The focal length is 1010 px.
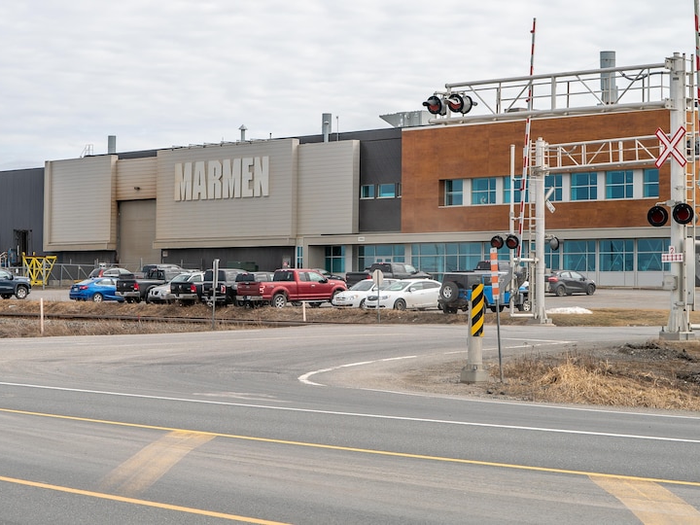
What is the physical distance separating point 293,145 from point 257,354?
5518 cm

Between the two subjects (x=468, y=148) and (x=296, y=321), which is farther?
(x=468, y=148)

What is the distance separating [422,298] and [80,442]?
33.7m

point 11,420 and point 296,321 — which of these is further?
point 296,321

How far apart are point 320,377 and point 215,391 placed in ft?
10.7

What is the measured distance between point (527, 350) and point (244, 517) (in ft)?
58.6

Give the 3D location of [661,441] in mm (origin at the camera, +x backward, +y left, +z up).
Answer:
(-11155, -3398, -1958)

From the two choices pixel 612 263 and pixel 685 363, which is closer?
pixel 685 363

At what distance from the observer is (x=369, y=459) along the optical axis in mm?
9615

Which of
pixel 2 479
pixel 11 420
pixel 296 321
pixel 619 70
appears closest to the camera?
pixel 2 479

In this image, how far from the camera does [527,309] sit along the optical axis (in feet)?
124

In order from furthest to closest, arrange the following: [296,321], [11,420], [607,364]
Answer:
[296,321]
[607,364]
[11,420]

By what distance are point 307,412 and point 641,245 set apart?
5373cm

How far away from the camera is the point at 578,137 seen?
6451 cm

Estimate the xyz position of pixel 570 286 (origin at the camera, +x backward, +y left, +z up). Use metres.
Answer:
(-56.07, -12.11, -1.31)

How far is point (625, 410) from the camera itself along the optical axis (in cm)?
1462

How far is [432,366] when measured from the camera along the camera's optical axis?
21.0m

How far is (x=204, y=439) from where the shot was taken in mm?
10584

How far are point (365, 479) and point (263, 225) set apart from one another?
70142 mm

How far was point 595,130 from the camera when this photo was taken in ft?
211

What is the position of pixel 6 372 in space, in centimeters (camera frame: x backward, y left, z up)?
(-1825, 628, -202)

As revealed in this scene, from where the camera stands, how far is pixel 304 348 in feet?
82.5

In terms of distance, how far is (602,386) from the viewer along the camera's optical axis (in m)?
16.8
